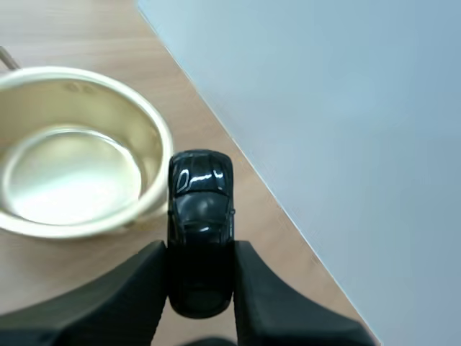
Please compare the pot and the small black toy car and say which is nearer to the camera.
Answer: the small black toy car
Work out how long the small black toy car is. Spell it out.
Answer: seven centimetres
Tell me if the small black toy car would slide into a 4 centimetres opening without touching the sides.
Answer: yes
